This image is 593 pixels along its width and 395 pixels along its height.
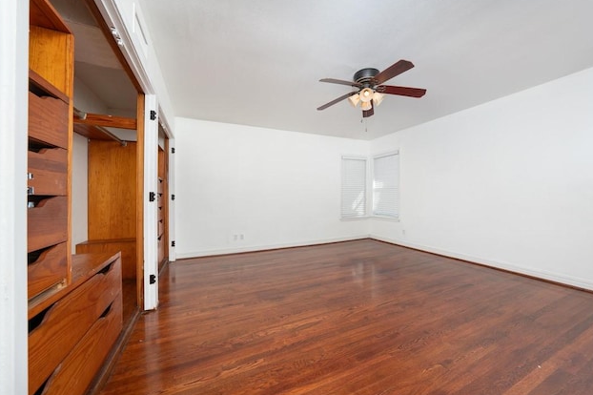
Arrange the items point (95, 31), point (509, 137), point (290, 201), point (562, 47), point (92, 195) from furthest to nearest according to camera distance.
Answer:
point (290, 201) > point (509, 137) > point (92, 195) > point (562, 47) > point (95, 31)

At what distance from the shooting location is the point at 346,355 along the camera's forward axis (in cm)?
169

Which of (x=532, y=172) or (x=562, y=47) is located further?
(x=532, y=172)

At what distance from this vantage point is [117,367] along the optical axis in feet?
5.10

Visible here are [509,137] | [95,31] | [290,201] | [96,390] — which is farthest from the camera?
[290,201]

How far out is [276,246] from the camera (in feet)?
16.2

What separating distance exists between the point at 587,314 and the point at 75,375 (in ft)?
13.6

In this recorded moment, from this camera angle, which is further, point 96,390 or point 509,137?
point 509,137

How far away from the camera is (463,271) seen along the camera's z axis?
3504 mm

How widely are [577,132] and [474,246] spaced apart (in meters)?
2.02

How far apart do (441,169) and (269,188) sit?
3447 millimetres

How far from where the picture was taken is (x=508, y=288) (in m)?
2.86

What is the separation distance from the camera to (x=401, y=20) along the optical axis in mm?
1917

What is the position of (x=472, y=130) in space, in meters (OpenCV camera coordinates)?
(3.03, -1.16, 3.91)

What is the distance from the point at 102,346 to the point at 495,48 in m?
4.14

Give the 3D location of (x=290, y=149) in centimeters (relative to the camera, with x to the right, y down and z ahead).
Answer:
(-13, -108, 511)

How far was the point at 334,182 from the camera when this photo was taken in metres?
5.61

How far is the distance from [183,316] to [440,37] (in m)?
3.59

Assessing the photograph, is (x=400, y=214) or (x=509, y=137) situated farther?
(x=400, y=214)

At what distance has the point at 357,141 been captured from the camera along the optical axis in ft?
19.5

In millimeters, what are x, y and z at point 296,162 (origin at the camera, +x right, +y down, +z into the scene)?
(-6, -790, 5168)

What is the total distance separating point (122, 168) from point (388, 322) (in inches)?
143

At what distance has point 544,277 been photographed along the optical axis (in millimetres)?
3109
